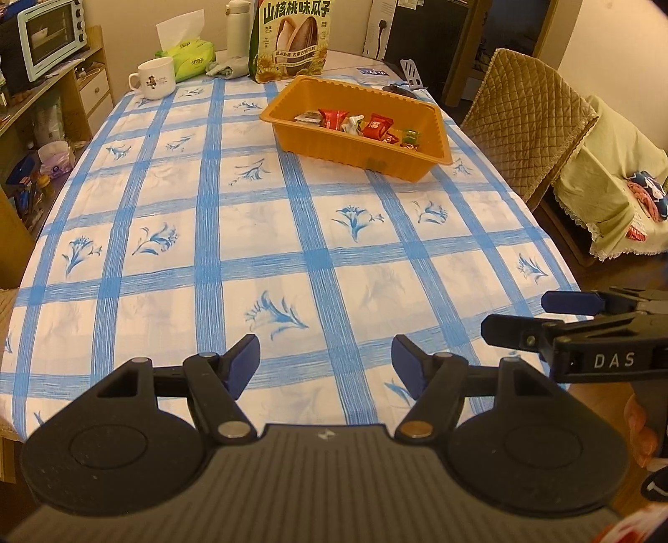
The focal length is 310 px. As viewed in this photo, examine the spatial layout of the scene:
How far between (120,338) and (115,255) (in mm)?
110

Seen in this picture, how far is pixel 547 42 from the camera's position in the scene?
122.8cm

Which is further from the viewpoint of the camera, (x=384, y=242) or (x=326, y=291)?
(x=384, y=242)

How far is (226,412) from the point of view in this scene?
65 mm

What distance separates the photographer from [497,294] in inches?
13.32

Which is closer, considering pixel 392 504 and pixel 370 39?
pixel 392 504

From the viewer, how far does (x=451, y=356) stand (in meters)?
0.096

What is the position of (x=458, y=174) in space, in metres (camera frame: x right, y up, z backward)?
(0.223, 0.150, -0.477)

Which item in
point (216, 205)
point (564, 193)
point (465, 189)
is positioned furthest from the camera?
point (564, 193)

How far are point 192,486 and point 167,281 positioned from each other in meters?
0.291

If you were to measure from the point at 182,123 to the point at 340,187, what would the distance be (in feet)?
1.070

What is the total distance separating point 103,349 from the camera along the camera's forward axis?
0.780 feet

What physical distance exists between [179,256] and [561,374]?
0.342 m

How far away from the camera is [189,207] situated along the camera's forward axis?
36.0 centimetres

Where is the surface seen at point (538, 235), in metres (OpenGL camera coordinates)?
(0.345, 0.046, -0.417)

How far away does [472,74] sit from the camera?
247.4cm

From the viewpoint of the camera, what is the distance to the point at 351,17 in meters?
1.049

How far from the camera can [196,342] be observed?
26.1 centimetres

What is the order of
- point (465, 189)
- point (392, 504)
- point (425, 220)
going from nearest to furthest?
point (392, 504) < point (425, 220) < point (465, 189)

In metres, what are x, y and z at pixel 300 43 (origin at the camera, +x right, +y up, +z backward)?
(-0.058, 0.503, -0.580)

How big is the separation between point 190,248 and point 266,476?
0.314m

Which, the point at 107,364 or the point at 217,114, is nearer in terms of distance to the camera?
the point at 107,364

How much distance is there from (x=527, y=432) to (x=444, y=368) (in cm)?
3.8
